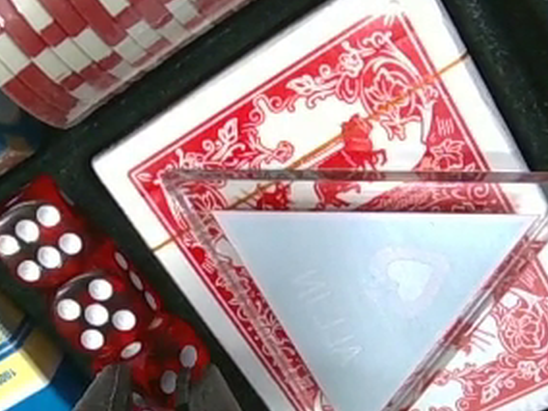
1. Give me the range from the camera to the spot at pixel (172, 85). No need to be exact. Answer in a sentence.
From where the picture was taken, the spot at pixel (172, 85) is about 5 in away.
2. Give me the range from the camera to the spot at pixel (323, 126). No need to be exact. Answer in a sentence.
From where the picture was taken, the spot at pixel (323, 126) is about 5 in away.
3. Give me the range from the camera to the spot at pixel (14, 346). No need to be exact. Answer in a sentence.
From where the picture was taken, the spot at pixel (14, 346) is about 6 in away.
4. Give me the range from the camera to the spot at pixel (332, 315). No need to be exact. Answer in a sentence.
From where the picture was taken, the spot at pixel (332, 315) is about 5 in away.
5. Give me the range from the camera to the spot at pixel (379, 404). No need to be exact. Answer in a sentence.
From where the picture was taken, the spot at pixel (379, 404) is about 6 in away.
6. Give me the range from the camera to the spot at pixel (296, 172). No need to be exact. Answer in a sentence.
From where the picture was taken, the spot at pixel (296, 172) is about 5 in away.
